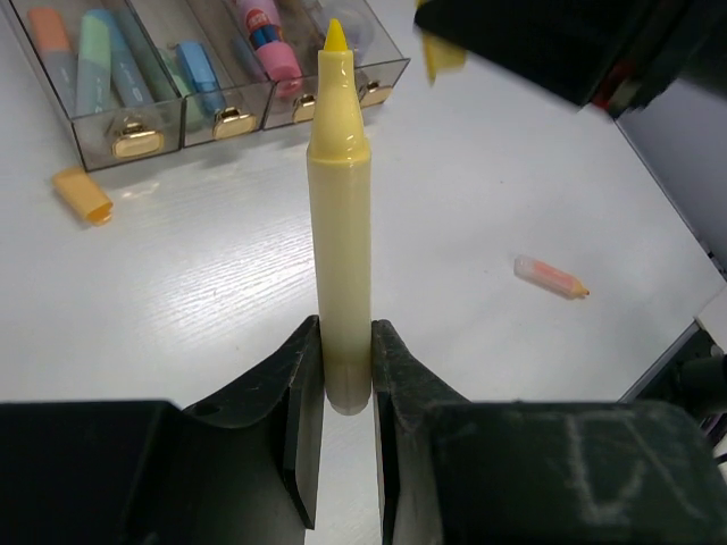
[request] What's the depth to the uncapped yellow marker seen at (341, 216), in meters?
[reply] 0.096 meters
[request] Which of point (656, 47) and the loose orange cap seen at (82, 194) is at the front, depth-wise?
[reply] Point (656, 47)
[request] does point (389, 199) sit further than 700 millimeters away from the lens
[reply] Nope
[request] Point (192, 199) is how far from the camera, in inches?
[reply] 14.7 inches
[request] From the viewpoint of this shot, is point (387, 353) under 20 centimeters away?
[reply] Yep
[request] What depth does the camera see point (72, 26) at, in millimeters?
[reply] 378 millimeters
